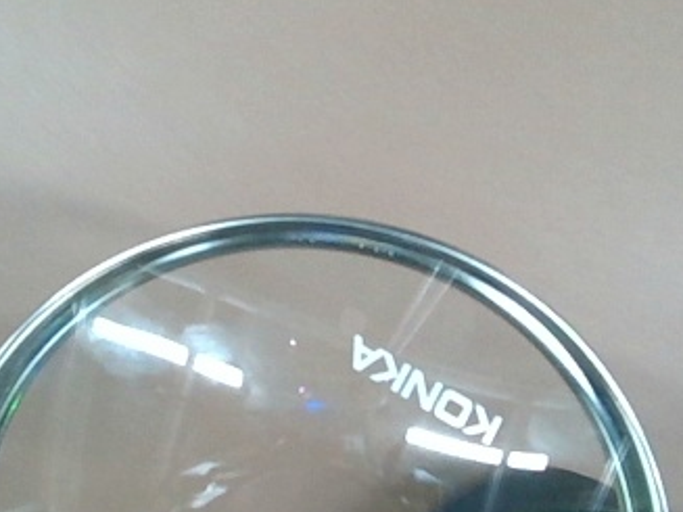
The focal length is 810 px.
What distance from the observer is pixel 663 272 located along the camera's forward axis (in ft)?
1.43

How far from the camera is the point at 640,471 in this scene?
7.35 inches

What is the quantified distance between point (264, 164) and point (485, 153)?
118mm

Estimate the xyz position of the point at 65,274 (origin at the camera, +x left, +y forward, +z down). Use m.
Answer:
(0.152, 0.445, 0.011)

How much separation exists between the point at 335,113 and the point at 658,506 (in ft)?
0.97

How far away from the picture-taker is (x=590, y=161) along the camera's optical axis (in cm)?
43.5

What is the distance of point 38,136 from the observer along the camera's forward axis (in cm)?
44.4

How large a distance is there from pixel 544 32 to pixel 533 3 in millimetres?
16

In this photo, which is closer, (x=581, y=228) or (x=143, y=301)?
(x=143, y=301)

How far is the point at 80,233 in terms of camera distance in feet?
1.46

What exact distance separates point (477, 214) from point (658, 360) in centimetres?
12.6

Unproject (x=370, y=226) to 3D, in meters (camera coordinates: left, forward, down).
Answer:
(-0.007, 0.190, -0.006)

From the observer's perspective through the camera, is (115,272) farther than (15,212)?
No

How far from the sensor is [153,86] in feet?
1.45

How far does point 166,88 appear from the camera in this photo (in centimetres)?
44.2

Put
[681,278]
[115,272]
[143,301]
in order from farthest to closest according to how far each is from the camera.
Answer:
1. [681,278]
2. [143,301]
3. [115,272]

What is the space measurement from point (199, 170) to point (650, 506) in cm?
31.4

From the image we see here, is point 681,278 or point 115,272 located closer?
point 115,272

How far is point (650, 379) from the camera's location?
43.5 centimetres

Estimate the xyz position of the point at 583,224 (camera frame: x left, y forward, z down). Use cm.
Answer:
(-12.9, 43.5, -1.6)

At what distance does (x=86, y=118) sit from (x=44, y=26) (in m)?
0.05

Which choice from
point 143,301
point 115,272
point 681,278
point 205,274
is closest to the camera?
point 115,272

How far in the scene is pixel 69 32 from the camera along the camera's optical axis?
444 millimetres
